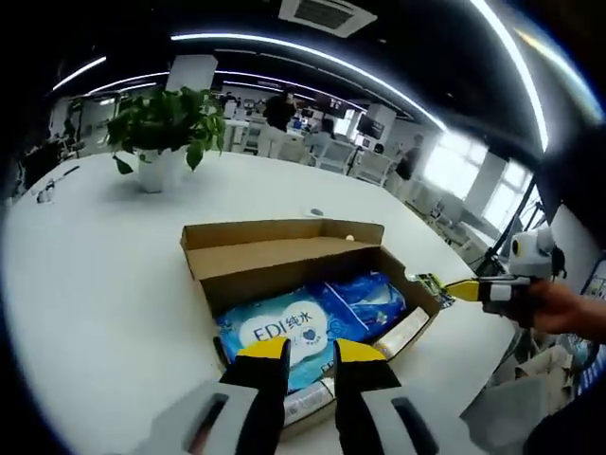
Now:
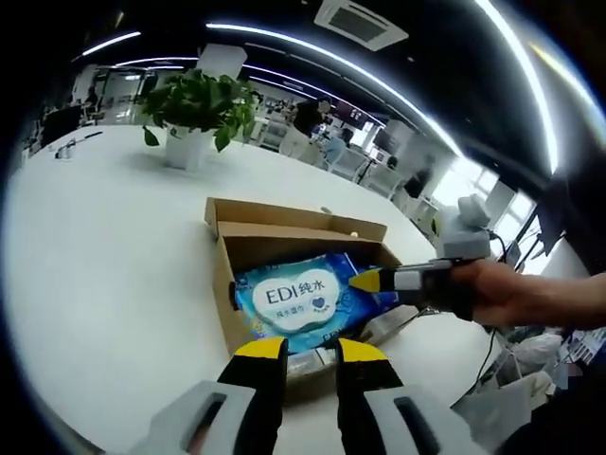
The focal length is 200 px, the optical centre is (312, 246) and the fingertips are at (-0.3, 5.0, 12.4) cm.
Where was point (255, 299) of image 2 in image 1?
[242, 339]
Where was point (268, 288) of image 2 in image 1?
[255, 327]
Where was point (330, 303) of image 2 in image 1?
[321, 334]
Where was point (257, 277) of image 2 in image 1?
[241, 316]
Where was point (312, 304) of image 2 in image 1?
[303, 337]
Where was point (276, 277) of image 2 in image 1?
[261, 314]
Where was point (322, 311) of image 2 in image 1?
[315, 343]
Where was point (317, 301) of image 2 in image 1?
[308, 334]
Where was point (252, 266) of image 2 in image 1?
[234, 305]
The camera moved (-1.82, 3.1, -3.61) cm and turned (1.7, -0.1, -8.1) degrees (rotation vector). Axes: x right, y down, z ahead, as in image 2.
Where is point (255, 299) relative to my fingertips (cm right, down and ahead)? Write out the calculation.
In image 1: (242, 339)
Lens distortion: too large to triangulate
Depth by eye: about 22.3 cm
Right of the camera: about -6.7 cm
Down from the camera: about 6.2 cm
From the fingertips = (right, down, depth) - fingertips = (-6.7, 6.2, 22.3) - (-0.3, 5.0, 12.4) = (-6.4, 1.2, 9.9) cm
Between the fingers? no
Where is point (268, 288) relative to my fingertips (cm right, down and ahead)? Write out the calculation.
In image 1: (255, 327)
Lens distortion: too large to triangulate
Depth by eye: about 23.8 cm
Right of the camera: about -5.4 cm
Down from the camera: about 5.2 cm
From the fingertips = (right, down, depth) - fingertips = (-5.4, 5.2, 23.8) - (-0.3, 5.0, 12.4) = (-5.1, 0.2, 11.4) cm
Between the fingers? no
